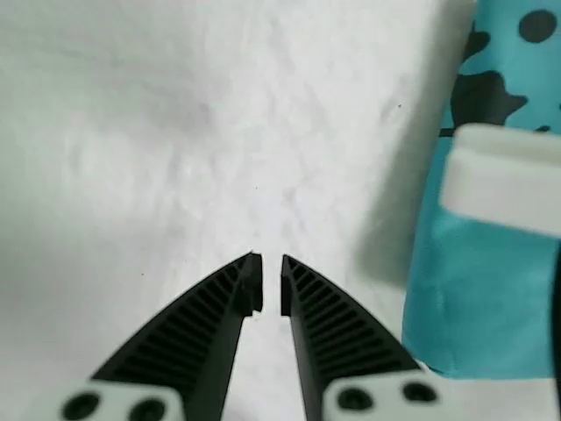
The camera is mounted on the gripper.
<question>Camera-wise, the spot at pixel (172, 209) or the spot at pixel (154, 39), which is closer? Use a full sentence.</question>
<answer>From the camera's viewpoint, the closer of the spot at pixel (172, 209) and the spot at pixel (154, 39) is the spot at pixel (154, 39).</answer>
<question>Camera-wise, the spot at pixel (289, 193) or the spot at pixel (122, 389), which is closer? Use a full sentence.</question>
<answer>From the camera's viewpoint, the closer of the spot at pixel (289, 193) and the spot at pixel (122, 389) is the spot at pixel (122, 389).</answer>
<question>Camera-wise, the spot at pixel (138, 399) or the spot at pixel (163, 148), which is closer? Use a full sentence.</question>
<answer>From the camera's viewpoint, the closer of the spot at pixel (138, 399) and the spot at pixel (163, 148) is the spot at pixel (138, 399).</answer>
<question>What is the distance between the camera and the spot at pixel (188, 169)? Use a full sentence.</question>
<answer>The camera is separated from the spot at pixel (188, 169) by 16.3 centimetres.</answer>
<question>Calculate the distance from the spot at pixel (154, 39) to the spot at pixel (122, 389). Use a full sentence.</question>
<answer>In the real scene, the spot at pixel (154, 39) and the spot at pixel (122, 389) are separated by 11.7 centimetres, point to point.</answer>
